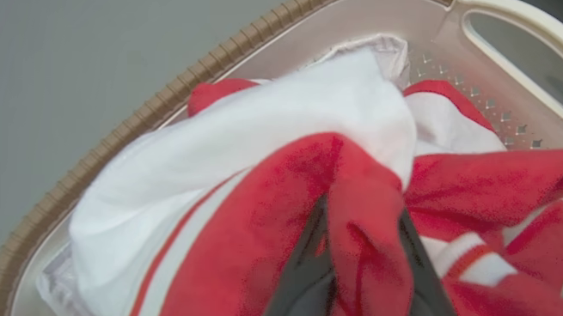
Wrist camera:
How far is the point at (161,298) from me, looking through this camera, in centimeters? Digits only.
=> 10.1
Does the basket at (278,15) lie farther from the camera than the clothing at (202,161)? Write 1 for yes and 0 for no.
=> 1
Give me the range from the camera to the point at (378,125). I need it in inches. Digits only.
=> 3.7
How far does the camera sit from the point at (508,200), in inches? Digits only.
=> 3.5
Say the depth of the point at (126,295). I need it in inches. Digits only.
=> 4.5
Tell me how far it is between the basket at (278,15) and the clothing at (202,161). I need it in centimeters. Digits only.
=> 13.1
